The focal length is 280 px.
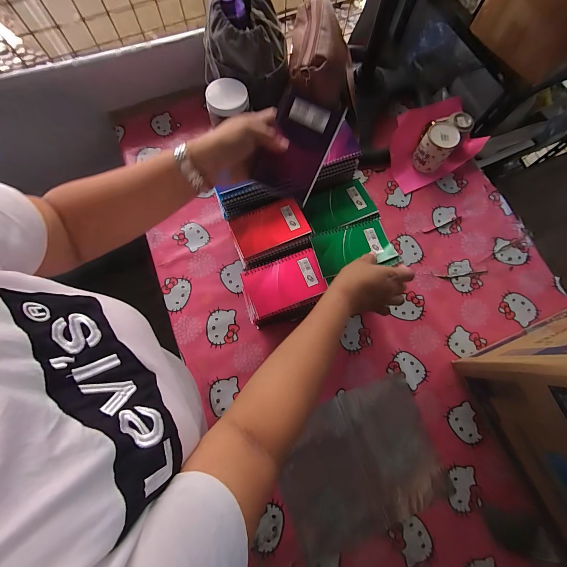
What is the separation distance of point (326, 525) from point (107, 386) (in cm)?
53.8

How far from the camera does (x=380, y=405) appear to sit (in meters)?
0.59

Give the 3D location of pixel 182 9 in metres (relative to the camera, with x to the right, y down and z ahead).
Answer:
(-0.245, -0.666, 0.671)

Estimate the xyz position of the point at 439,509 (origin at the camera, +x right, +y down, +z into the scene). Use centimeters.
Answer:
(30.7, 44.2, 54.0)

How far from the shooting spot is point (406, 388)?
1.969 ft

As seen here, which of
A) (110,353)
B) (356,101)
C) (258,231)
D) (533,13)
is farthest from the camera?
(356,101)

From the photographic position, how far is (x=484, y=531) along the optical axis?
531 millimetres

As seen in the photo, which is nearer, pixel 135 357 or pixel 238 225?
pixel 135 357

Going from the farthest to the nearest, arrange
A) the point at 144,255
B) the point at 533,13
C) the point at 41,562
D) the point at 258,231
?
1. the point at 144,255
2. the point at 533,13
3. the point at 258,231
4. the point at 41,562

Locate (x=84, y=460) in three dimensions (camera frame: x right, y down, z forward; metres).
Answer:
(-0.119, 0.105, 0.164)

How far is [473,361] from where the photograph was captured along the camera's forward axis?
553 millimetres

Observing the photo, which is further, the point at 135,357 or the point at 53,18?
the point at 53,18

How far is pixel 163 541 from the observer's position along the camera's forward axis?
17.0 centimetres

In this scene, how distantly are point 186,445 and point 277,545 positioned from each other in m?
0.45

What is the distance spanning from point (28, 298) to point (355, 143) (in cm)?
55.6

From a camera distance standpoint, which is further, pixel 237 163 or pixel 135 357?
pixel 237 163

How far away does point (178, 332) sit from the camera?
0.63 metres

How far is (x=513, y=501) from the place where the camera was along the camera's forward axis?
1.748 ft

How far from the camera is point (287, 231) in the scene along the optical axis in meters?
0.50

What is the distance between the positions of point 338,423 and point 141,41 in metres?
1.01

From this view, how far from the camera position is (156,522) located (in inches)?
7.06

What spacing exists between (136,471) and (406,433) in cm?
55.3

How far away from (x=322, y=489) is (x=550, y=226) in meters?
1.12
